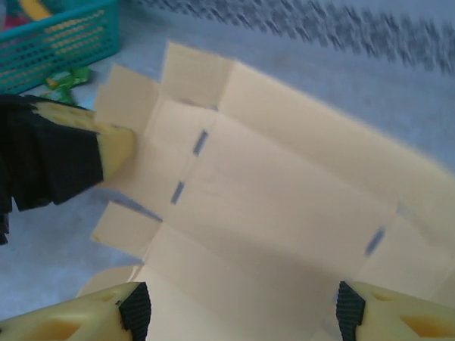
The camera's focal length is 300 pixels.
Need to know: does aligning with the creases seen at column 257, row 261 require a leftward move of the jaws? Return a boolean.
false
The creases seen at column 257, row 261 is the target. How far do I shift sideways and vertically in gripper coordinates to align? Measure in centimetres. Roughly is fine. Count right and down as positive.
1, 8
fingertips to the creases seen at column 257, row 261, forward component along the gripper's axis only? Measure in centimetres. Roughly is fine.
11
